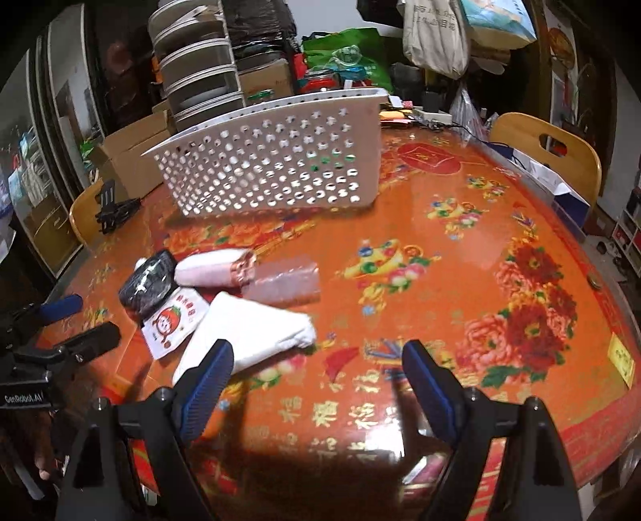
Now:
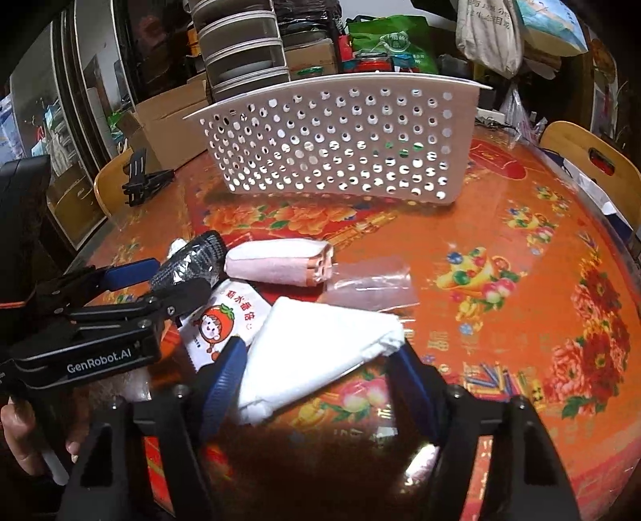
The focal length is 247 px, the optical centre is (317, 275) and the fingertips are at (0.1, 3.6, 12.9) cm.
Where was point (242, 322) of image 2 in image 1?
[186, 317]
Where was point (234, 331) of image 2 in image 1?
[180, 324]
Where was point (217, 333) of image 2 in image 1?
[168, 327]
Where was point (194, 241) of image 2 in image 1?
[151, 258]
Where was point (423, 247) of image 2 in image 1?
[338, 245]
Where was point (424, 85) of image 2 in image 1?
[321, 106]
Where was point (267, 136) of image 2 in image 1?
[206, 167]
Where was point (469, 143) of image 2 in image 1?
[378, 150]
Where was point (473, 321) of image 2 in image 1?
[376, 303]
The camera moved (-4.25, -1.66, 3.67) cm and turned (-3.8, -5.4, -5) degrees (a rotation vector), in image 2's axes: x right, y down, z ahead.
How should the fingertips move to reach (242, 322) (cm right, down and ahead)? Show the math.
Match in image 1: (186, 317)
Lens distortion: large, but it has little effect on this depth
Corrected for the turn = (186, 317) rotated by (3.8, 5.4, 5) degrees = (213, 289)
Disparity in y = 289 - 322 = -33 px
Pixels from centre = 289 - 275 = 14 px
Depth = (focal length * move down - pixels from centre * move ahead) / disparity = (247 * (-1.66) - 14 * 3.67) / (-33) = (-410.02 - 51.38) / (-33) = -461.4 / (-33) = 14.0 cm
Right of the camera ~ -4.5 cm
Down from the camera ~ 2.8 cm
Offset = (right, down, depth) - fingertips = (-4.5, 2.8, 14.0) - (0.1, 3.6, 12.9) = (-4.6, -0.8, 1.1) cm
Between the fingers? maybe
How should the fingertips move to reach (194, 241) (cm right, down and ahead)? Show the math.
Match in image 1: (151, 258)
Lens distortion: too large to triangulate
Depth by eye ~ 16.9 cm
Right of the camera ~ -9.3 cm
Down from the camera ~ -2.5 cm
Offset = (right, down, depth) - fingertips = (-9.3, -2.5, 16.9) - (0.1, 3.6, 12.9) = (-9.4, -6.1, 4.0) cm
Between the fingers? no
